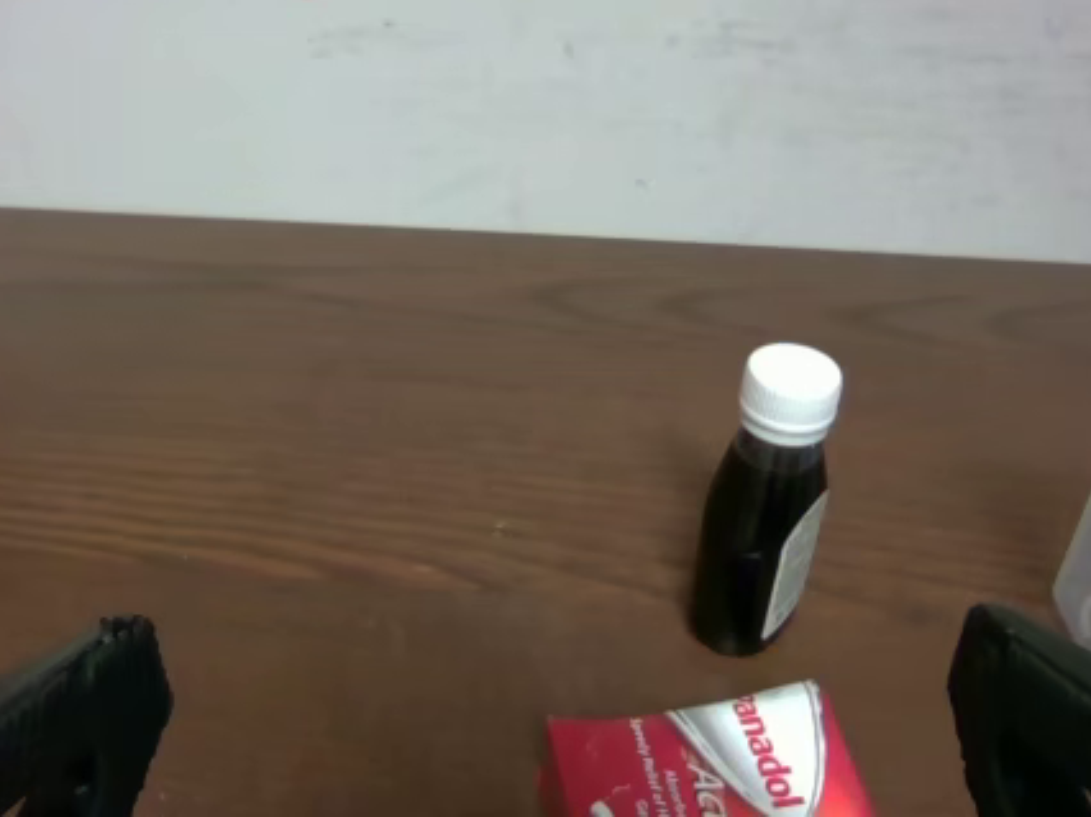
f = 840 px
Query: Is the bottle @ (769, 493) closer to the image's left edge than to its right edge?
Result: no
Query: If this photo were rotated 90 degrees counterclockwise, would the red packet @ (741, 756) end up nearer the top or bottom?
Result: top
